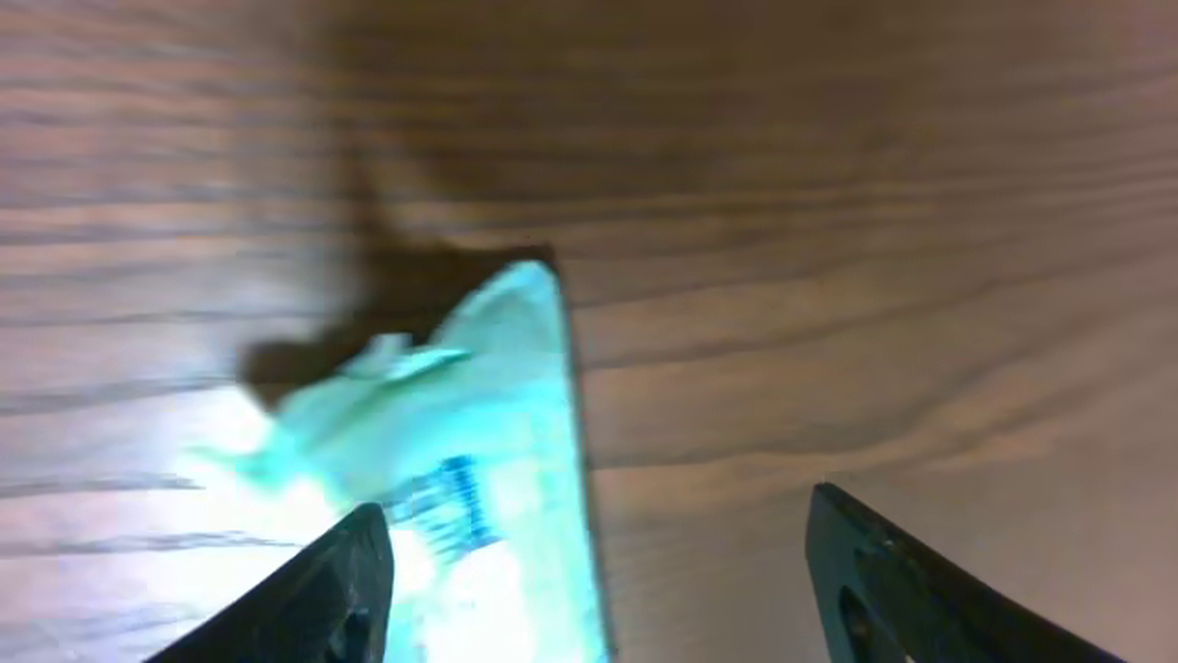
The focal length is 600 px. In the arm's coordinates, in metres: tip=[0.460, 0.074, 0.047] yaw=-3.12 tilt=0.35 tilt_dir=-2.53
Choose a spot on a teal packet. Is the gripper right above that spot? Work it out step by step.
Teal packet: at (431, 433)
Going straight down, the gripper lands at: (525, 435)
Error right in the image ≈ -0.021 m
Error up in the image ≈ 0.002 m
Image right, in the arm's axes = (cos(yaw), sin(yaw)) = (cos(-3.12), sin(-3.12)) = (-1.000, -0.022)
Image up, in the arm's axes = (-sin(yaw), cos(yaw)) = (0.022, -1.000)
Move = error right × image right + error up × image up = -0.021 × (-1.000, -0.022) + 0.002 × (0.022, -1.000) = (0.021, -0.002) m
Goal = tip + move = (0.460, 0.074) + (0.021, -0.002) = (0.481, 0.072) m
Length of the move = √(0.021² + (-0.002)²) = 0.021 m
Lined up (within 0.02 m)? 0.021 ≥ 0.02, so no
